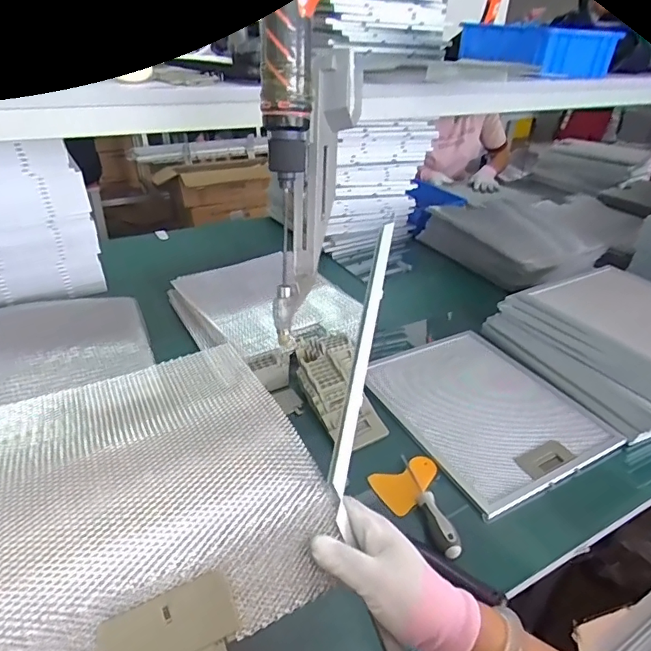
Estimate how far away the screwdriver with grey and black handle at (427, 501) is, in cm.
63.3
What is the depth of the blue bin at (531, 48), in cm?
88.9
